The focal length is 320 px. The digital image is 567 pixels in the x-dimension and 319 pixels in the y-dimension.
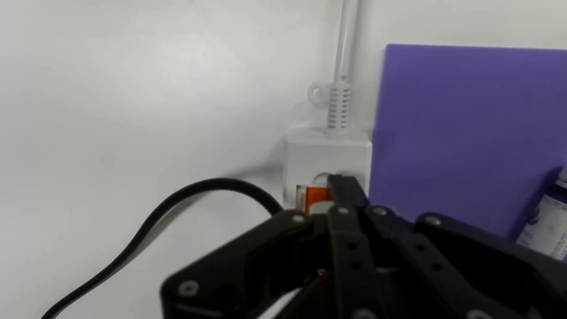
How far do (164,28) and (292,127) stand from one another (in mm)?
104

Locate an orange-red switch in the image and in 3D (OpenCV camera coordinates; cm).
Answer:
(316, 195), at (1.7, 1.9, 17.8)

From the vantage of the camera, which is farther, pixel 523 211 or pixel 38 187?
pixel 38 187

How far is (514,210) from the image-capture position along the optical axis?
0.217 m

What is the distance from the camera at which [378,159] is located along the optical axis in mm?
217

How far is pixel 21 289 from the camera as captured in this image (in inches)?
10.69

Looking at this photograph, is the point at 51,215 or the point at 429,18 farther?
the point at 51,215

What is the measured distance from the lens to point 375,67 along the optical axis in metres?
0.204

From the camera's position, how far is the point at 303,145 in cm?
18.2

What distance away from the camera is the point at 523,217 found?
8.55 inches

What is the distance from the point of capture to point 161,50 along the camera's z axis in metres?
0.212

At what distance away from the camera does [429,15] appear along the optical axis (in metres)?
0.193

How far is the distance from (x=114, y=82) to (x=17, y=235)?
15.3 cm

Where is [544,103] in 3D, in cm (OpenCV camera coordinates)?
(15.8, -3.5, 19.8)

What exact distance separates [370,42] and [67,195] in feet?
0.793

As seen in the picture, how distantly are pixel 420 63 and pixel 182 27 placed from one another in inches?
5.91

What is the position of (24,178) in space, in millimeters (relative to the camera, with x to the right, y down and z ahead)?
(-195, 13, 244)
